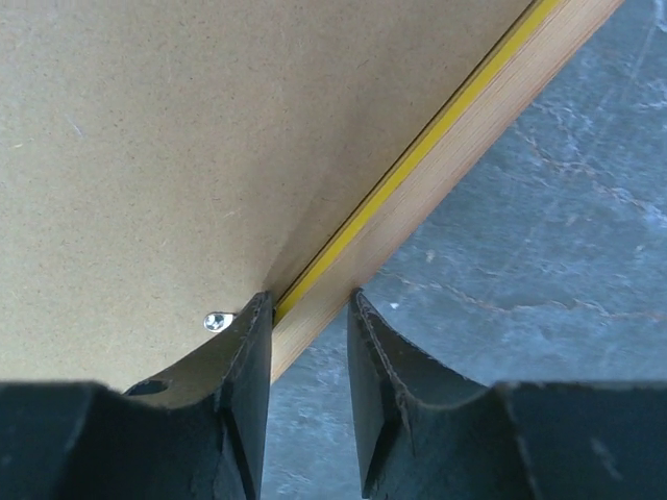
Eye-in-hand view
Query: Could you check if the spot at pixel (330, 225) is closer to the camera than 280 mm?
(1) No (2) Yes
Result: (2) Yes
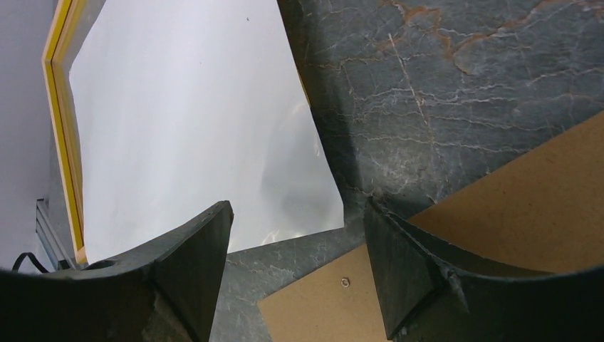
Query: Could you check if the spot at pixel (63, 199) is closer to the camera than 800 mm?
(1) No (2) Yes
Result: (2) Yes
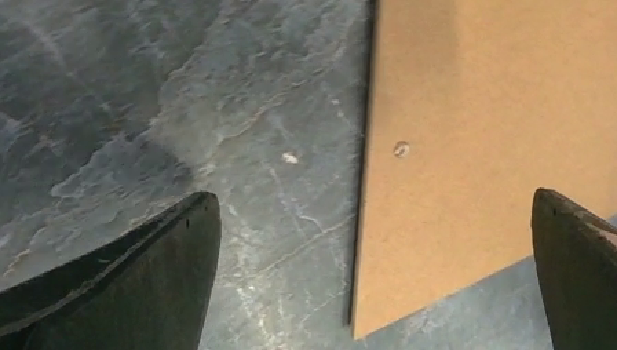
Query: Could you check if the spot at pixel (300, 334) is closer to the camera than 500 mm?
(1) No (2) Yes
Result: (2) Yes
